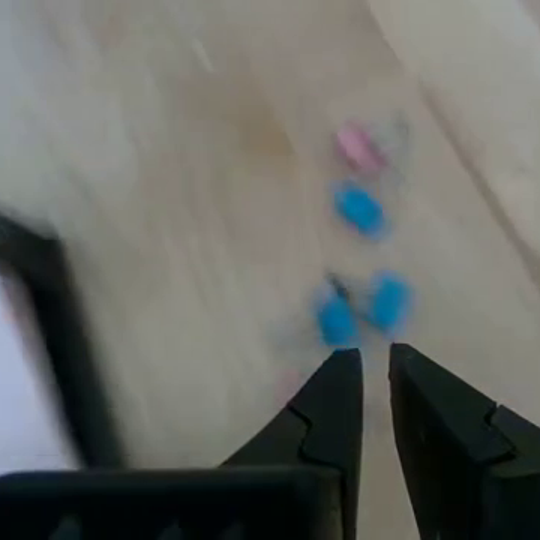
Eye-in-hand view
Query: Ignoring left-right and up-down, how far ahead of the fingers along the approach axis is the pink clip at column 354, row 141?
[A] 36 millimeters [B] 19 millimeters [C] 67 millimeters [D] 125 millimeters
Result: C
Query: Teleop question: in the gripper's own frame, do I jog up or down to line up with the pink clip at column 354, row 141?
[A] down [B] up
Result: B
